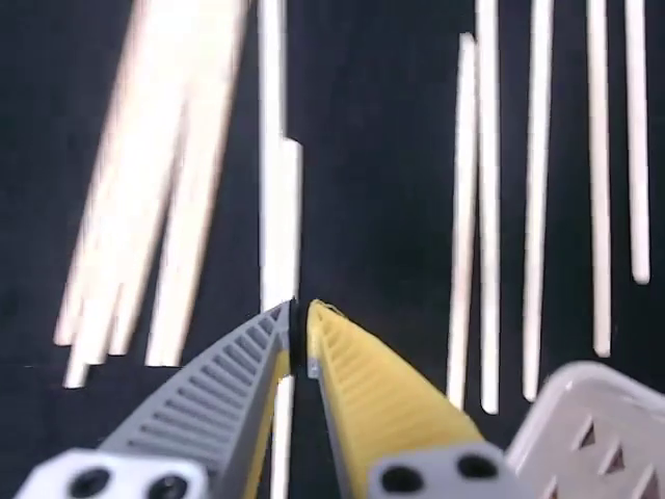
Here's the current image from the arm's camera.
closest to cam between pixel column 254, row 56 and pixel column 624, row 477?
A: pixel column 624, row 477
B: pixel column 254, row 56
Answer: A
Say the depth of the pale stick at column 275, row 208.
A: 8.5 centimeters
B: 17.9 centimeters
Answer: B
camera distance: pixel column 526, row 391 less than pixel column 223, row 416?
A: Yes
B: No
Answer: B
